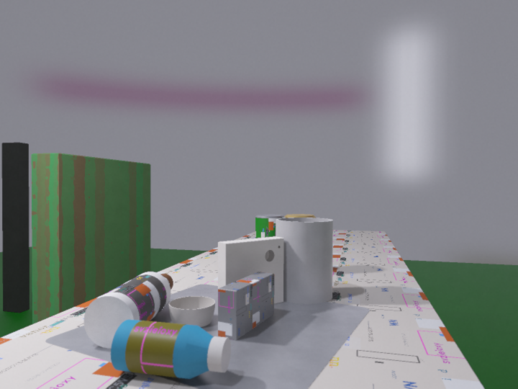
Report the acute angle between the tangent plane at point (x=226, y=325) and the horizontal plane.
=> 90 degrees
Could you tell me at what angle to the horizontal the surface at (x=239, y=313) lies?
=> 90 degrees
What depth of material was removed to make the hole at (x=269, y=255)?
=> 12 millimetres
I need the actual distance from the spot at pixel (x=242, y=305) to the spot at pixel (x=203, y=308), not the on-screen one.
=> 58 millimetres
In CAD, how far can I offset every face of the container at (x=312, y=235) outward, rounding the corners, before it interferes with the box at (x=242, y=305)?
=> 65 millimetres
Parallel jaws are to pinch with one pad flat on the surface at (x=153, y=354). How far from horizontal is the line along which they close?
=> 9 degrees
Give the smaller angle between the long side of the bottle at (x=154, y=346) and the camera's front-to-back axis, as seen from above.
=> 77 degrees
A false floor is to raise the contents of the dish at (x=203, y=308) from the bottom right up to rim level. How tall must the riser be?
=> 23 millimetres
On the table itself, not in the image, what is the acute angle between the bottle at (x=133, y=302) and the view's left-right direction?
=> 84 degrees
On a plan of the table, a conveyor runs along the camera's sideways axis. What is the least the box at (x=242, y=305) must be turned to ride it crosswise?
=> 27 degrees
